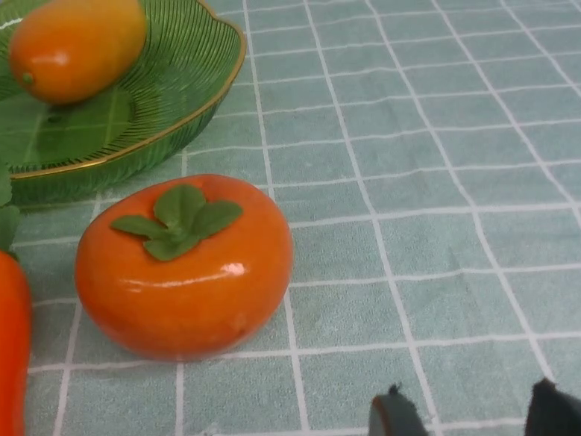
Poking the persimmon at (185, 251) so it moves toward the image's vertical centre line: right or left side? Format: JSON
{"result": "left"}
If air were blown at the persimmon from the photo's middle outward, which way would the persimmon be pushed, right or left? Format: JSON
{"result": "left"}
